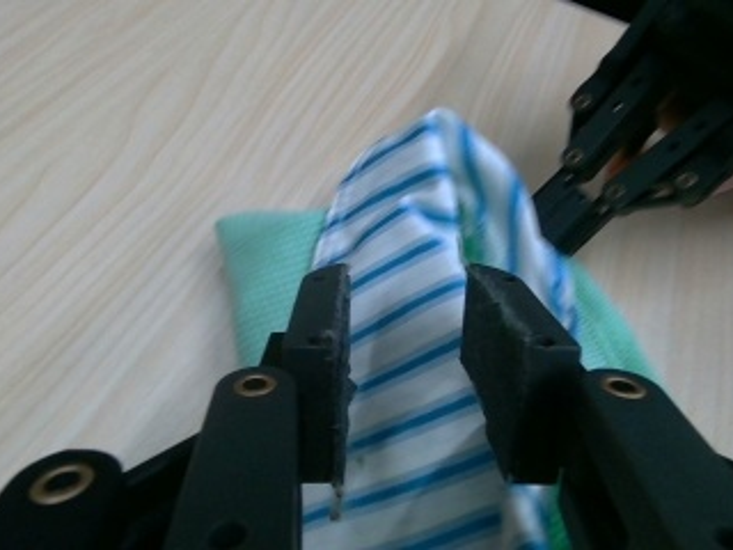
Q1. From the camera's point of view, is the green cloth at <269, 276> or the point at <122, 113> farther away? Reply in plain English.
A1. Of the point at <122, 113> and the green cloth at <269, 276>, the one with the larger depth is the point at <122, 113>.

